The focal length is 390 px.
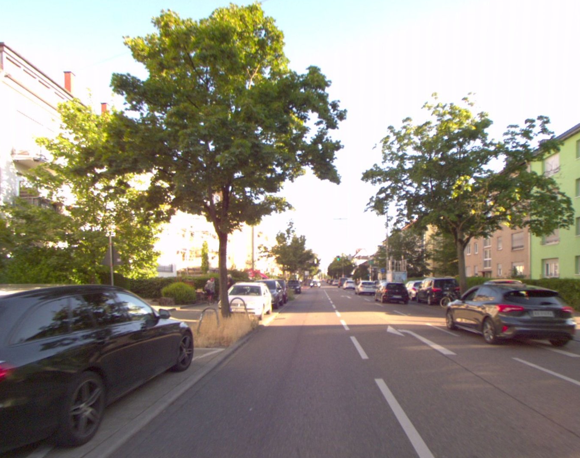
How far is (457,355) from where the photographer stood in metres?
7.50

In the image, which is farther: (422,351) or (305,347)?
(305,347)

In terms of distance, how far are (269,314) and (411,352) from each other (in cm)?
1023

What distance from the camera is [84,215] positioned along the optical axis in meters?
16.5

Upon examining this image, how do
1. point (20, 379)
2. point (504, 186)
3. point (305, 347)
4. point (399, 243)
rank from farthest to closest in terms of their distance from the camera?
point (399, 243), point (504, 186), point (305, 347), point (20, 379)

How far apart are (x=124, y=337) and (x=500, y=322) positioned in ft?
24.9

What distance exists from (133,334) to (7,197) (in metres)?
18.1

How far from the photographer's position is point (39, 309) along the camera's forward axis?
3667mm

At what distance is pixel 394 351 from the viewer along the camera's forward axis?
804 cm

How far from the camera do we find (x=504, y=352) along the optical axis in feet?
25.1

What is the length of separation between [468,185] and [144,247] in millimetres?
13870

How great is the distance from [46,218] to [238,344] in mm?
10039

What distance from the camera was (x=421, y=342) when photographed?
897cm

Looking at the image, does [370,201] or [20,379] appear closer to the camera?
[20,379]

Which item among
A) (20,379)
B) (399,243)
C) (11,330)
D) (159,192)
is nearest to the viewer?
(20,379)

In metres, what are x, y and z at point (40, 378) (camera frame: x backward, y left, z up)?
(-3.07, 1.96, -1.19)

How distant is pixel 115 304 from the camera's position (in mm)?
4937

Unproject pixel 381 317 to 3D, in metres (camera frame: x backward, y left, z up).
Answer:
(-14.83, -3.66, -3.51)

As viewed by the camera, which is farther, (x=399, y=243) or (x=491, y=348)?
(x=399, y=243)

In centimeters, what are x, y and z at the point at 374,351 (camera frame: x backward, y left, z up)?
(-824, -189, -272)

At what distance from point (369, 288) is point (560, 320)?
29.7 meters

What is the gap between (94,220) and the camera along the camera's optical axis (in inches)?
679

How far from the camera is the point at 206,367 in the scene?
7253 mm
